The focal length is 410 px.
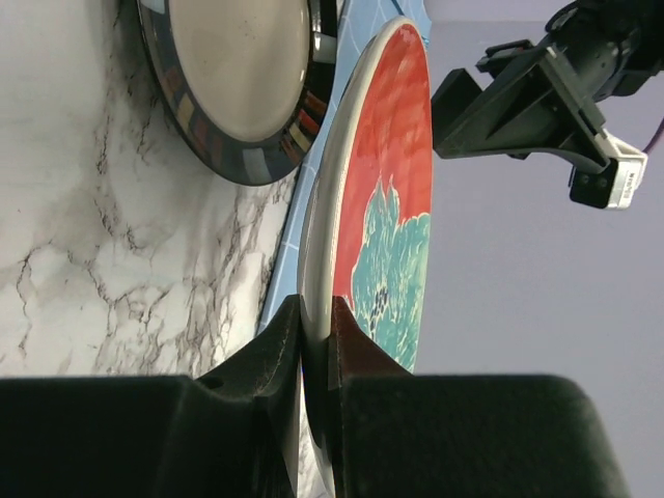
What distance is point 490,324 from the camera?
25.37 inches

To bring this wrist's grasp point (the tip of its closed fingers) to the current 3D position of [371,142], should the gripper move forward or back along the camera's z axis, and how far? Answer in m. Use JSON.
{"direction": "forward", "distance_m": 0.042}

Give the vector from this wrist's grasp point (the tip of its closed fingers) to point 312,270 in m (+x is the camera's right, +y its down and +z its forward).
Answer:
(0.001, -0.015, -0.048)

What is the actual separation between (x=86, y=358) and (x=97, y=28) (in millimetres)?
180

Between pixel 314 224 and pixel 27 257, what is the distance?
0.17m

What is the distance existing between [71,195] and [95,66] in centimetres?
6.7

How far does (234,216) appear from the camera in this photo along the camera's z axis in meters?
0.34

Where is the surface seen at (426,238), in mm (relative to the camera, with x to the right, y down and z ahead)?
(67, -10, 296)

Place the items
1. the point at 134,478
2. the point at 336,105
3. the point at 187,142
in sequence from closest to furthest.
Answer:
the point at 134,478
the point at 187,142
the point at 336,105

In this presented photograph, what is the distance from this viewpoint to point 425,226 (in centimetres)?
29.3

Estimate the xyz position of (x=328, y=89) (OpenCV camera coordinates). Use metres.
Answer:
(-0.006, -0.151, 0.379)

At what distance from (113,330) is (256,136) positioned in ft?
0.56

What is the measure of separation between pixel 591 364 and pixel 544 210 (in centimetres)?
24.0

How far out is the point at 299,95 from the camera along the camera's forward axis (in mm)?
359

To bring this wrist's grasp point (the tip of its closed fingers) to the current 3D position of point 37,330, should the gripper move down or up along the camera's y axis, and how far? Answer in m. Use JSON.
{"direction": "down", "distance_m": 0.021}

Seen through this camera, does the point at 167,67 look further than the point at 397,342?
No

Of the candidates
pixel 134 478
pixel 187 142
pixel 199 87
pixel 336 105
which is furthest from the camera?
pixel 336 105

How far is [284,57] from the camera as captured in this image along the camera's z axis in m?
0.33

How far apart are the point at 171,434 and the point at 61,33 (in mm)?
225

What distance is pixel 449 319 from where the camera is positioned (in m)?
0.67

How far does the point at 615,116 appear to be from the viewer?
0.62 m

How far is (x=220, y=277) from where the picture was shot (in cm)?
33.6

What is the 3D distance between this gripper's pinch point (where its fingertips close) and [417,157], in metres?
0.14

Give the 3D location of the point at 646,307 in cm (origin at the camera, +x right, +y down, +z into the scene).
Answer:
(44.0, 7.9, 56.7)

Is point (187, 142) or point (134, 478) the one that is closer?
point (134, 478)

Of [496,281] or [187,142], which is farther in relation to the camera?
[496,281]

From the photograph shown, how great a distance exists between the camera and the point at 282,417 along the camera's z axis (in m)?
0.08
